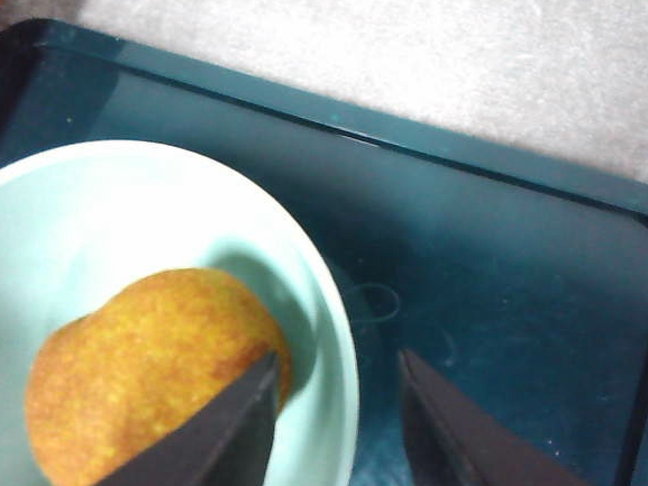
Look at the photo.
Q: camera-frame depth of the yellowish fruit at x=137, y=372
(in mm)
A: Looks like 116 mm.
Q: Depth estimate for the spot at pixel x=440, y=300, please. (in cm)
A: It's about 16.1 cm away.
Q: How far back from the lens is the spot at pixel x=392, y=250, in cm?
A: Somewhere near 16.6 cm.
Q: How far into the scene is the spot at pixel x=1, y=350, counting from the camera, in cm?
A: Roughly 14.7 cm from the viewpoint.
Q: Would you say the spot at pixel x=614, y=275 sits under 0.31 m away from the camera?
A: yes
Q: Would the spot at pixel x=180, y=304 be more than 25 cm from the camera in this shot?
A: no
